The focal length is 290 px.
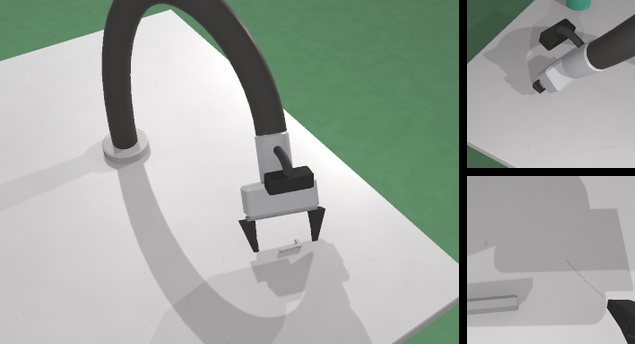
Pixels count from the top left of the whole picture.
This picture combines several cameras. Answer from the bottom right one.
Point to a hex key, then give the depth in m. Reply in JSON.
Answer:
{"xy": [467, 309], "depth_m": 0.117}

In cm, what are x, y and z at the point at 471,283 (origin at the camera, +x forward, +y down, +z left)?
(12.6, 1.0, 3.5)

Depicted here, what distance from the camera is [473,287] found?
0.126 meters

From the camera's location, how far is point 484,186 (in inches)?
5.56

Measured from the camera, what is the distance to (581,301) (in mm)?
134

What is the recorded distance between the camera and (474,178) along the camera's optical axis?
0.464 ft

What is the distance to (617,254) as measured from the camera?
0.473 feet

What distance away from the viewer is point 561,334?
128 mm

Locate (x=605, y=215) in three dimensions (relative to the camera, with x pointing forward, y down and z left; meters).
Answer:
(0.149, -0.021, -0.025)

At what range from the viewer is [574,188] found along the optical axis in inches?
5.92

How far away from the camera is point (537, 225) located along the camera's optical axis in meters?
0.141
